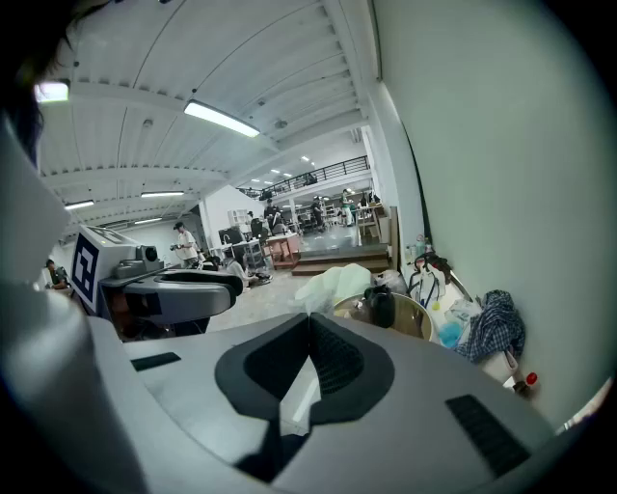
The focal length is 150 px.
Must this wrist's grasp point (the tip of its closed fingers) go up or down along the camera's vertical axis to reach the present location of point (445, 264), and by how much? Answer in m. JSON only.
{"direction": "down", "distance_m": 0.100}

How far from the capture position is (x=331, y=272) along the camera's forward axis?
1.681 m

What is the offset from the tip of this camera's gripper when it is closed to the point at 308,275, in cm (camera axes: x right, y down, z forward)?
(-1.1, 55.6, 266.0)

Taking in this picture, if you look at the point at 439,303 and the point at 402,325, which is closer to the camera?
the point at 439,303

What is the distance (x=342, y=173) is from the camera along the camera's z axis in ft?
21.235

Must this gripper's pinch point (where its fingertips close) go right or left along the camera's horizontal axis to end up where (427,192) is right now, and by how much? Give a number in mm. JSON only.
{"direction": "right", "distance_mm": 1126}

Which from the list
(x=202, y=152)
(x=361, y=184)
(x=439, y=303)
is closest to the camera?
(x=439, y=303)

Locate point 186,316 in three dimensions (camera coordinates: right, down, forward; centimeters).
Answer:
(-10.4, 6.2, 9.4)

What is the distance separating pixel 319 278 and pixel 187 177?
391.4cm

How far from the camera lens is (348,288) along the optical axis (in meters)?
1.378

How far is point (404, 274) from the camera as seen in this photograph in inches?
65.96

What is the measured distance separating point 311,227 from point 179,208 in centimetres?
558.9

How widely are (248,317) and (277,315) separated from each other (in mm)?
412

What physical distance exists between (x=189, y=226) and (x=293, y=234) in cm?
517.9

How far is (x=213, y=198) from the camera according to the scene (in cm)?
473.5

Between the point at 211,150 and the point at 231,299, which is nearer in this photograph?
the point at 231,299

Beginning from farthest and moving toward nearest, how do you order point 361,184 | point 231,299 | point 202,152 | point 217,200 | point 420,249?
1. point 361,184
2. point 217,200
3. point 202,152
4. point 420,249
5. point 231,299

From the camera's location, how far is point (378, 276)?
1554 millimetres

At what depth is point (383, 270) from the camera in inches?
85.98

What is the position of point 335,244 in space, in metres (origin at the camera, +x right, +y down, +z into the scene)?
(0.657, 0.022, 3.645)

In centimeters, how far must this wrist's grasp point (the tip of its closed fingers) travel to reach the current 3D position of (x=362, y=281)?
125.5

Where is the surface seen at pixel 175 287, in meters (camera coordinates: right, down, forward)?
(-0.111, 0.036, 0.094)

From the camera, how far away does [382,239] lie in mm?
2679

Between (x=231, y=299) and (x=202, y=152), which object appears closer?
(x=231, y=299)

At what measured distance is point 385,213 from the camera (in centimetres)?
325.7

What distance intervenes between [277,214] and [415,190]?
3.695 meters

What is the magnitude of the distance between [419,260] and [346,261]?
162.5 cm
